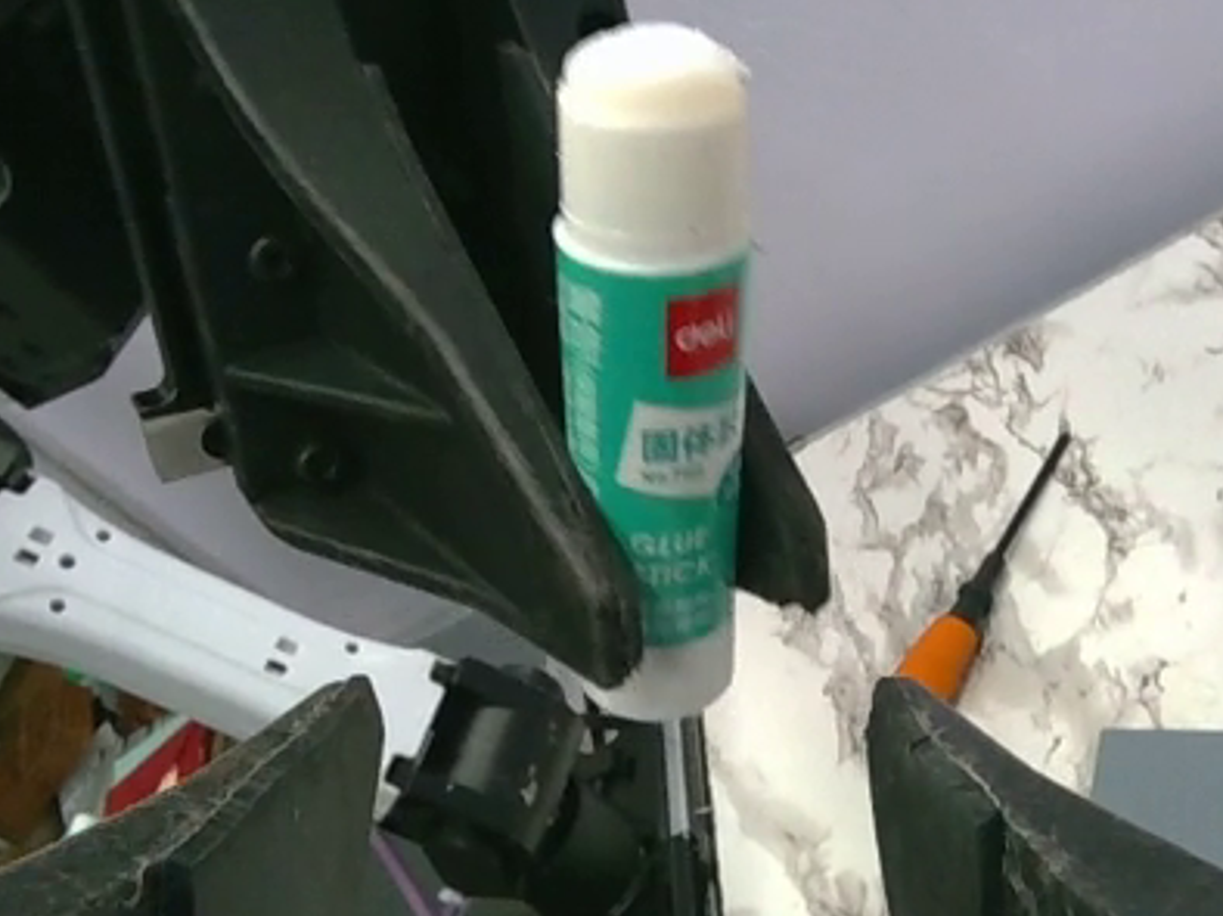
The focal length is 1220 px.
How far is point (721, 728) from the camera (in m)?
0.63
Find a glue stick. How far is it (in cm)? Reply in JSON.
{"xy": [647, 100], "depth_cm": 10.5}
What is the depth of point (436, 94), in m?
0.16
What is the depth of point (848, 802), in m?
0.55
